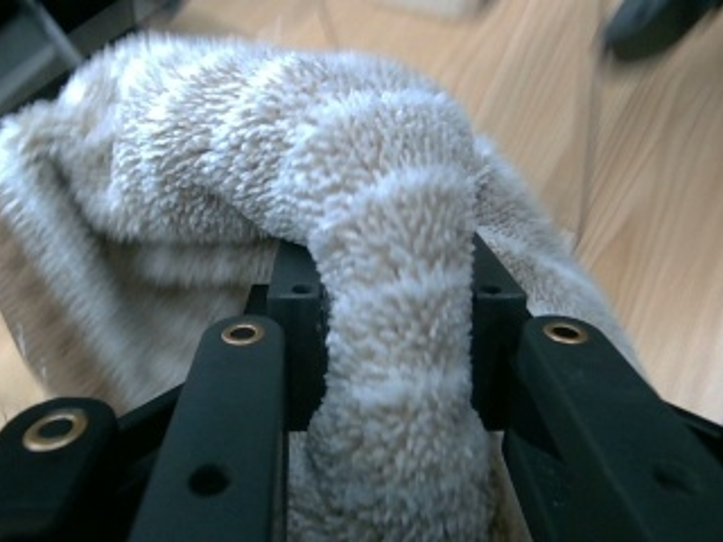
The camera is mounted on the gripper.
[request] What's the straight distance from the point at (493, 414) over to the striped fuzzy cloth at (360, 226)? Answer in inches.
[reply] 1.5
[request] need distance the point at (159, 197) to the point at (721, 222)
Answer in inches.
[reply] 8.4
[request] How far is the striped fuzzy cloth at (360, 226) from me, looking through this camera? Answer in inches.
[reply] 3.2
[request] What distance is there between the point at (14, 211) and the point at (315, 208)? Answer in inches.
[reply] 2.7
